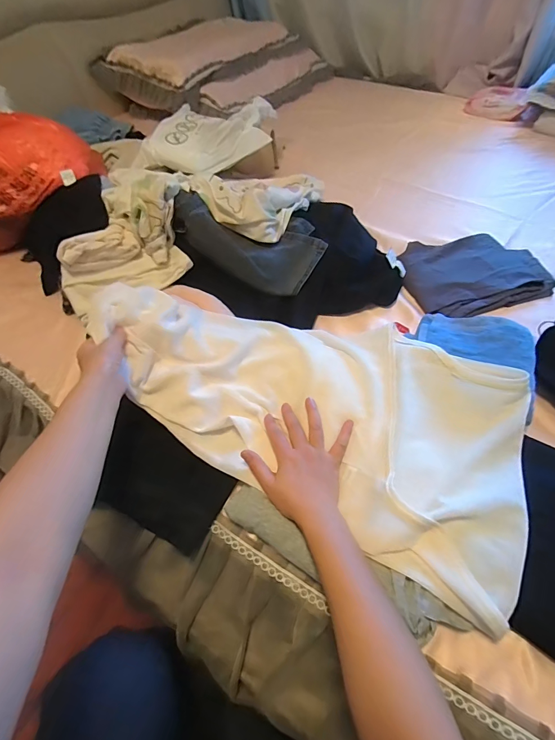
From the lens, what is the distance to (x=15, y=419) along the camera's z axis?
2.161 ft

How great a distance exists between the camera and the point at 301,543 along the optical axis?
1.466 ft

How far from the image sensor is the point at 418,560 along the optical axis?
403 mm

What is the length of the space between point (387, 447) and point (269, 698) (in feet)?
1.145

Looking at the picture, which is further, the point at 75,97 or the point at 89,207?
the point at 75,97

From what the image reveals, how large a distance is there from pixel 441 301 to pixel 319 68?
139.3 centimetres

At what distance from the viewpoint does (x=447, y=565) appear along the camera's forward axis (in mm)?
402

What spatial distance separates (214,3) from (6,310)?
66.94 inches

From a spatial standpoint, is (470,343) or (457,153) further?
(457,153)

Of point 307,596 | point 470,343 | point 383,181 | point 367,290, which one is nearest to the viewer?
point 307,596

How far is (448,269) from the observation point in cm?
73.3

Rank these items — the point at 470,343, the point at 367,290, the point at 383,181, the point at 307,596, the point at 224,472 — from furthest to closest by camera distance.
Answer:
the point at 383,181 → the point at 367,290 → the point at 470,343 → the point at 224,472 → the point at 307,596

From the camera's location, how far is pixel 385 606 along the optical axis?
35.7cm

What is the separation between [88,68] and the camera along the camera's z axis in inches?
49.46

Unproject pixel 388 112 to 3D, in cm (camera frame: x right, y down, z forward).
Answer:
(40.9, -94.4, 136.2)

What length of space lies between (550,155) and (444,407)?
1060 millimetres

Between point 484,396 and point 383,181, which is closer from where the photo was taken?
point 484,396

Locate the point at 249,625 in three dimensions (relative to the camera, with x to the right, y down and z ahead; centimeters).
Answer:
(-3.6, 33.2, 48.1)

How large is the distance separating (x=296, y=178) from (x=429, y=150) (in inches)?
21.81

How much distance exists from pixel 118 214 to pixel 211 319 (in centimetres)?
31.8

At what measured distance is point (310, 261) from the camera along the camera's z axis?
71.3 centimetres

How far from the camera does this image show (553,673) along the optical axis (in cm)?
38.1

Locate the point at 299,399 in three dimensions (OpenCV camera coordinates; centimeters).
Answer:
(3.4, 4.4, 56.2)
